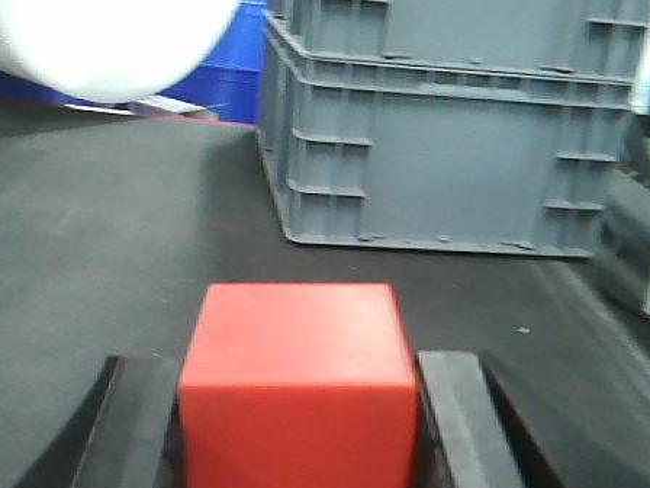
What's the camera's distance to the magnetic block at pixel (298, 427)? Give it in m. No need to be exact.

Depth: 0.10 metres.

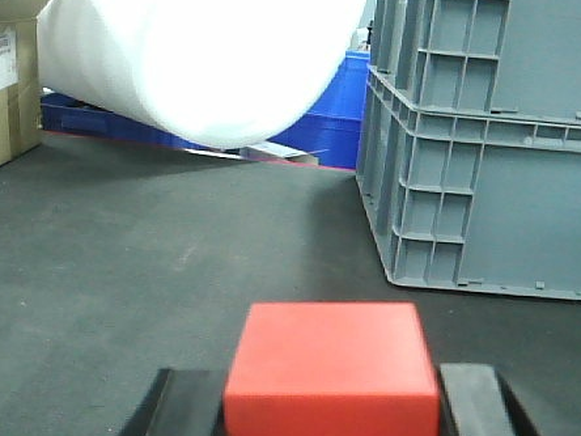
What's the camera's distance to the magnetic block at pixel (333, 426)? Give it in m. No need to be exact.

Depth: 0.09 metres.

